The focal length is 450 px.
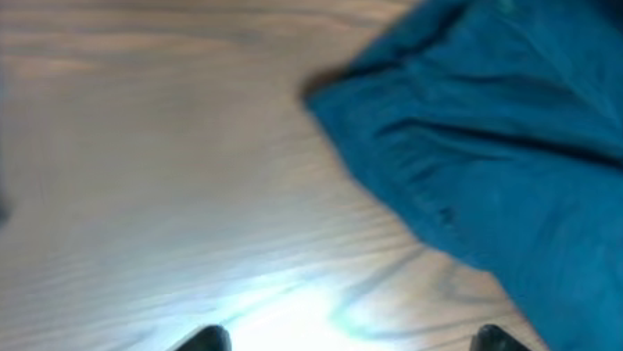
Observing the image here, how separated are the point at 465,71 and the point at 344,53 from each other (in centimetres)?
9.9

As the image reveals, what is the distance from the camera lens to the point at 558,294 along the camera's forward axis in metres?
0.377

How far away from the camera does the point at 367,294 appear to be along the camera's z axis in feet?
1.161

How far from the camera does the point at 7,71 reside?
11.85 inches

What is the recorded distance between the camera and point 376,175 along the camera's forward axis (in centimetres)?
35.5

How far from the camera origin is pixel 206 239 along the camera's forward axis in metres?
0.327

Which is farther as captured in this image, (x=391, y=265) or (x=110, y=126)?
(x=391, y=265)

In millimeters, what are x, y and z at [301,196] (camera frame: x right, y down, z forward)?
(-6, 16, 343)

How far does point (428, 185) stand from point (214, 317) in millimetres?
192

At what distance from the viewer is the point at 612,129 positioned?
364 millimetres

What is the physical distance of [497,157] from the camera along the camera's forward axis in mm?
361

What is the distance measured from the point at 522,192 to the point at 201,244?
0.261m

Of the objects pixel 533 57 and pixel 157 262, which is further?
pixel 533 57

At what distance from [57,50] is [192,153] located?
0.105m

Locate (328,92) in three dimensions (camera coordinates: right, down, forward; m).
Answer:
(0.014, -0.063, 0.346)

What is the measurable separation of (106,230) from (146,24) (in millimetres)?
142

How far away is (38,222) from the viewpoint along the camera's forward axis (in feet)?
0.998

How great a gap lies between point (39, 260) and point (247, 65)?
0.619 feet

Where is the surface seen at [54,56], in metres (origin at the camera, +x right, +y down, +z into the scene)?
(-0.164, -0.077, 0.307)

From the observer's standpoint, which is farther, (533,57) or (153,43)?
(533,57)

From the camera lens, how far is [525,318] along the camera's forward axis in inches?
15.24
